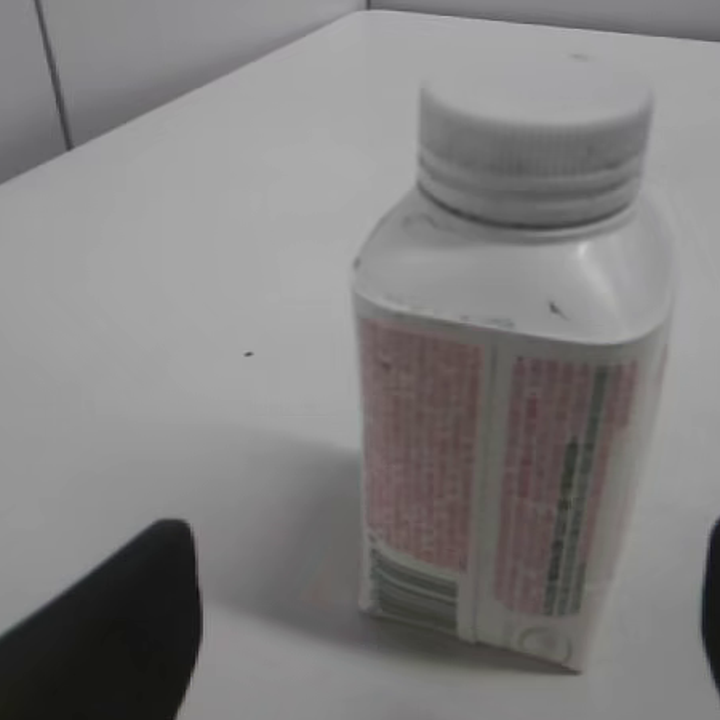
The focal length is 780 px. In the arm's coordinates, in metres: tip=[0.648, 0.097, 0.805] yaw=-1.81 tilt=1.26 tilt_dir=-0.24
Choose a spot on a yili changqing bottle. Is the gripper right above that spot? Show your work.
Yili changqing bottle: at (512, 450)
Spot straight below the gripper: below the picture
Gap right in the picture ≈ 0.012 m
Gap up in the picture ≈ 0.036 m
Picture right, in the arm's axes = (cos(yaw), sin(yaw)) = (cos(-1.81), sin(-1.81)) = (-0.237, -0.972)
Picture up, in the arm's axes = (-sin(yaw), cos(yaw)) = (0.972, -0.237)
Move = gap right · picture right + gap up · picture up = 0.012 · (-0.237, -0.972) + 0.036 · (0.972, -0.237) = (0.032, -0.020) m
New position = tip + move = (0.648, 0.097) + (0.032, -0.020) = (0.680, 0.077) m
Length of the move = √(0.032² + (-0.020)²) = 0.038 m
Lined up (within 0.02 m)? 0.038 ≥ 0.02, so no
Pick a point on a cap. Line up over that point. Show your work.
Cap: at (536, 135)
Spot straight below the gripper: below the picture
Gap right in the picture ≈ 0.013 m
Gap up in the picture ≈ 0.057 m
Picture right, in the arm's axes = (cos(yaw), sin(yaw)) = (cos(-1.81), sin(-1.81)) = (-0.237, -0.972)
Picture up, in the arm's axes = (-sin(yaw), cos(yaw)) = (0.972, -0.237)
Move = gap right · picture right + gap up · picture up = 0.013 · (-0.237, -0.972) + 0.057 · (0.972, -0.237) = (0.052, -0.026) m
New position = tip + move = (0.648, 0.097) + (0.052, -0.026) = (0.700, 0.071) m
Length of the move = √(0.052² + (-0.026)²) = 0.058 m
Lined up before the move (within 0.02 m)? 0.058 ≥ 0.02, so no
